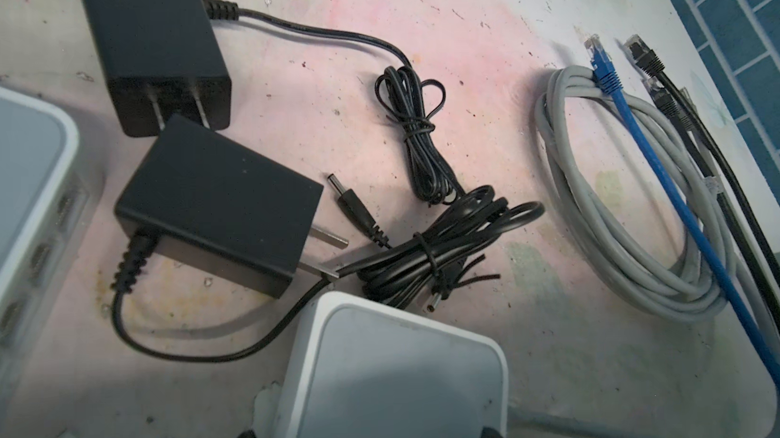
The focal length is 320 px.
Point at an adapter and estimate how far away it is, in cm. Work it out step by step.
Pixel: (227, 208)
Edges: (192, 266), (249, 149)
Apparent size = √((249 − 192)² + (266 − 149)²) = 130 px
True size ≈ 3.8 cm
Depth = focal length × true size ÷ apparent size = 320 × 3.8 ÷ 130 = 9.4 cm
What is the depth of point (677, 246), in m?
0.256
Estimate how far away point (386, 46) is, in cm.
17.2
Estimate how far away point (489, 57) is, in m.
0.223
